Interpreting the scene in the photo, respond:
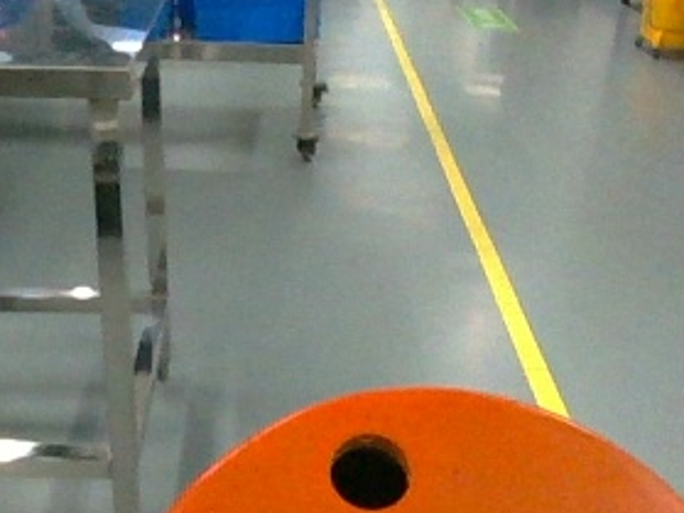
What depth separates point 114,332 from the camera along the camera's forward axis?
1376mm

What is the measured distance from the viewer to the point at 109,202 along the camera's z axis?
1.30 metres

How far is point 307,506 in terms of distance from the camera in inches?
2.62

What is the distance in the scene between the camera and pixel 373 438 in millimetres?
69
